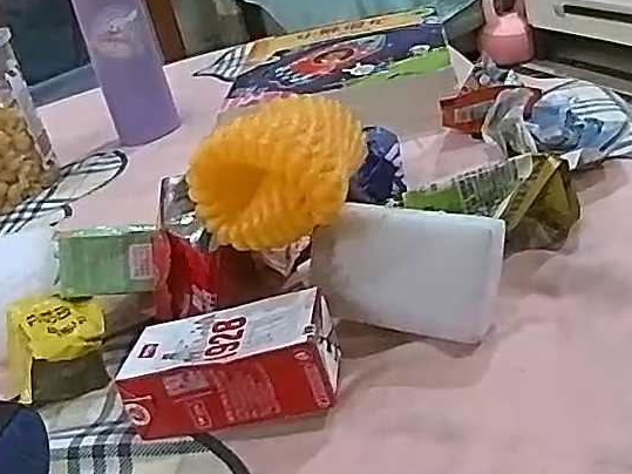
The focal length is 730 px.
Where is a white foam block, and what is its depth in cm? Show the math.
Position in the image: (400, 270)
Endpoints: (312, 259), (498, 283)
Apparent size = √((498 − 312)² + (283 − 259)²) = 188 px
Real size ≈ 8.0 cm
Depth = focal length × real size / apparent size = 730 × 8.0 / 188 = 31.1 cm
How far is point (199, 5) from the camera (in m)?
2.78
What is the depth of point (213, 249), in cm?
31.5
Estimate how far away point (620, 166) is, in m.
0.39
